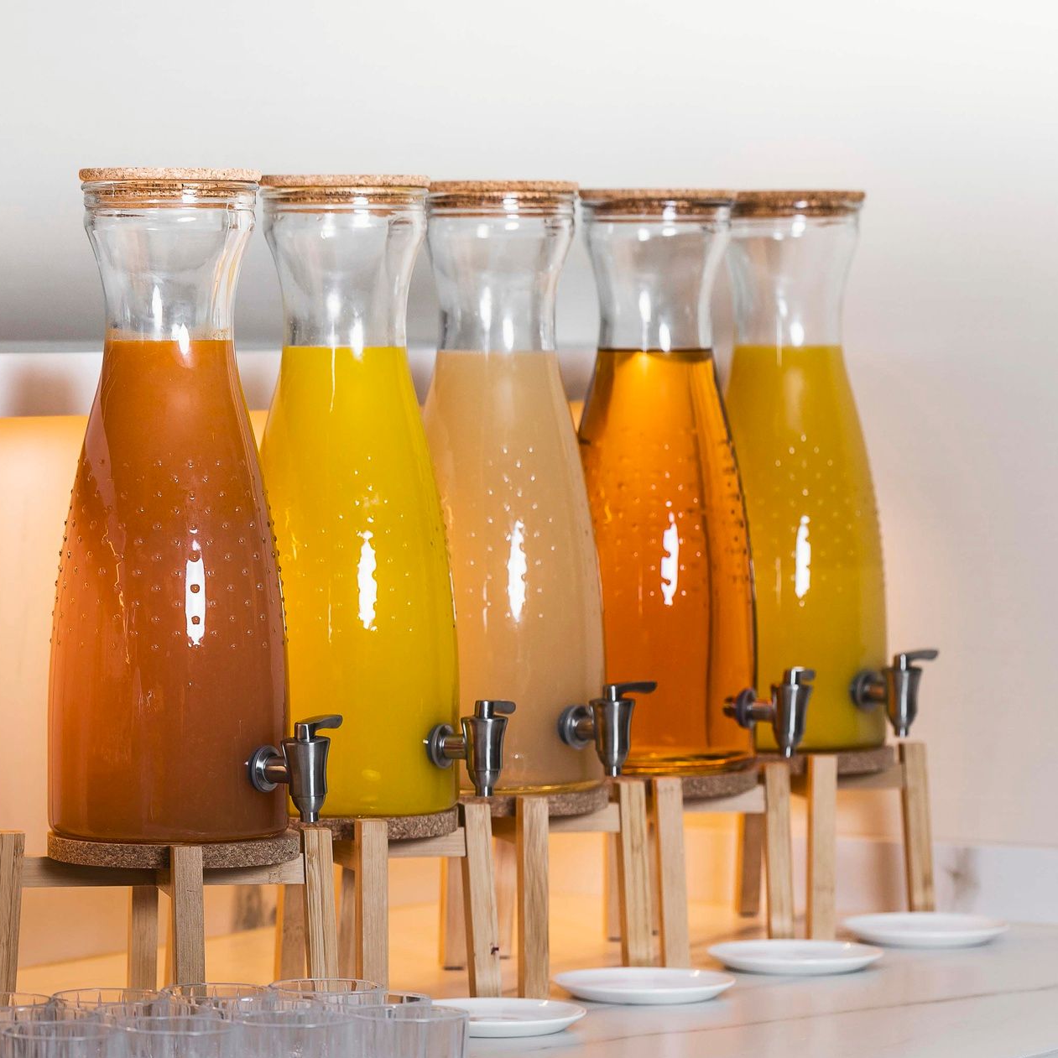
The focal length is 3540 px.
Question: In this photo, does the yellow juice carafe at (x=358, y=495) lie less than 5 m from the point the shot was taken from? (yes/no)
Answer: yes

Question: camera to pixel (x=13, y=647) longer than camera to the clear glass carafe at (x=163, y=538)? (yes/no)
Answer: yes

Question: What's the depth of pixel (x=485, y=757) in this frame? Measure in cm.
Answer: About 207.7 cm from the camera.

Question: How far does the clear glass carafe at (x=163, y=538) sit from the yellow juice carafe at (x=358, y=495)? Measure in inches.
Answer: I get 6.2 in.

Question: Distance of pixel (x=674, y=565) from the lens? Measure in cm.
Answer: 225.1 cm.

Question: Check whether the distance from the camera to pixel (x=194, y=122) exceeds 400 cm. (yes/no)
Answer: no

